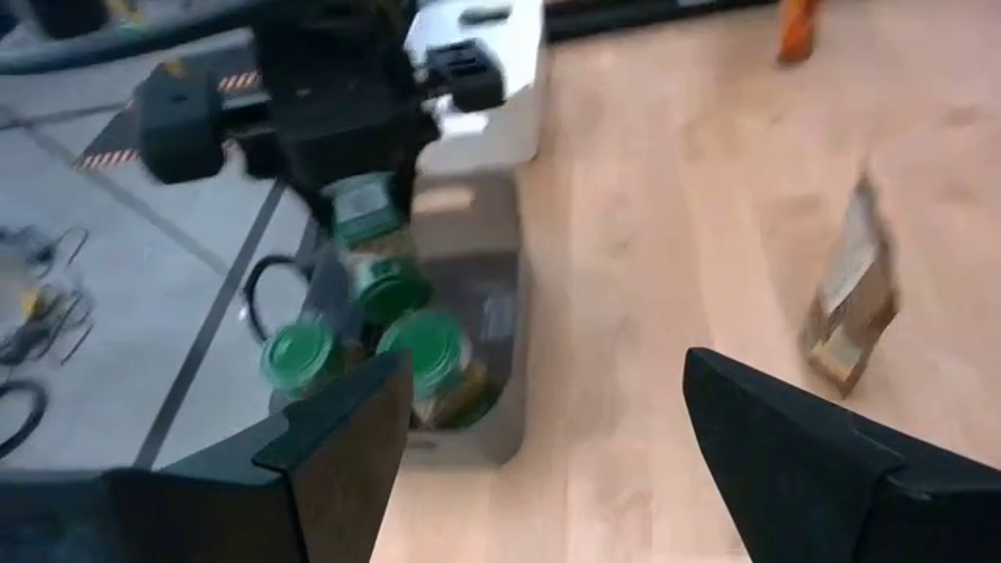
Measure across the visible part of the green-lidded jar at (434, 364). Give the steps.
Real span ≈ 5.6 cm
Edge pixels: (406, 316), (463, 412)
Apparent span = √((463 - 406)² + (412 - 316)²) = 112 px
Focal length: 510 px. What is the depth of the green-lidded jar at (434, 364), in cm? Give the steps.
Distance from the camera = focal length · real span / apparent span = 510 · 5.6 / 112 = 25.5 cm
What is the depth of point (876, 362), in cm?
29.9
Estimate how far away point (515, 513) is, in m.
0.299
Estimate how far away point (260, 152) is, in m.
0.252
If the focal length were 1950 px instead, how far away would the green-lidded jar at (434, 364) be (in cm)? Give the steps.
Distance from the camera = focal length · real span / apparent span = 1950 · 5.6 / 112 = 97.5 cm
